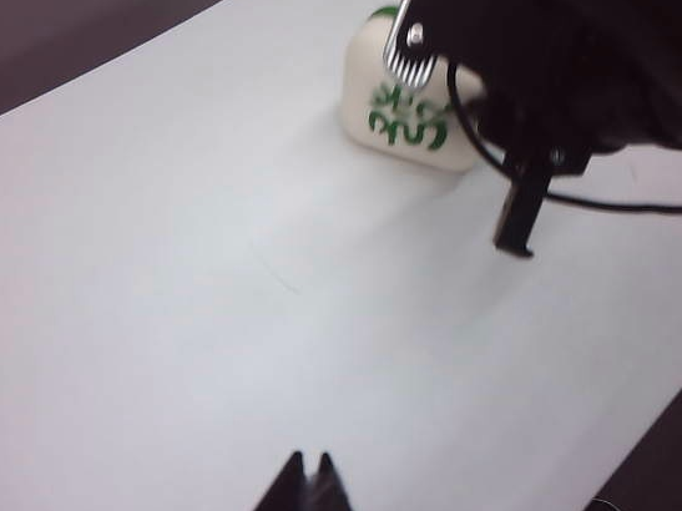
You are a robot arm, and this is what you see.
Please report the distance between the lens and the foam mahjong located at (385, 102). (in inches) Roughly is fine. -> ~14 inches
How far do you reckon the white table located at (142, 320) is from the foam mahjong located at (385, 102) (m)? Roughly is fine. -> ~0.20 meters
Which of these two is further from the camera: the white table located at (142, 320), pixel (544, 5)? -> the white table located at (142, 320)
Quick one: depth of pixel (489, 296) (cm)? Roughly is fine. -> ~36 centimeters
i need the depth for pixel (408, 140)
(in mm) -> ~363 millimeters
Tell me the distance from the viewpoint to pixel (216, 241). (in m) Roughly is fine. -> ~0.37 meters
